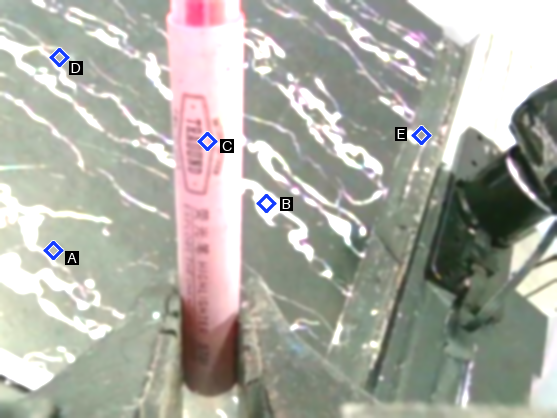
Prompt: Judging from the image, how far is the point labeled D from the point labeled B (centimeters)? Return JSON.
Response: {"result_cm": 17.0}

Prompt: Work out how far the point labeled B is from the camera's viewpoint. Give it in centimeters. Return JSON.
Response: {"result_cm": 45.2}

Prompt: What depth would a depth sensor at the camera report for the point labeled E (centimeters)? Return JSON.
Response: {"result_cm": 59.6}

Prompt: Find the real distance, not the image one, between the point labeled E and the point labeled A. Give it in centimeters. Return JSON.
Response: {"result_cm": 36.2}

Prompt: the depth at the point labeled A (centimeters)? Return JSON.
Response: {"result_cm": 34.8}

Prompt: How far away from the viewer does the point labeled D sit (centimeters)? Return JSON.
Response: {"result_cm": 42.2}

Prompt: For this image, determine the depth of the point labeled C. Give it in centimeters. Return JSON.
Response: {"result_cm": 9.8}

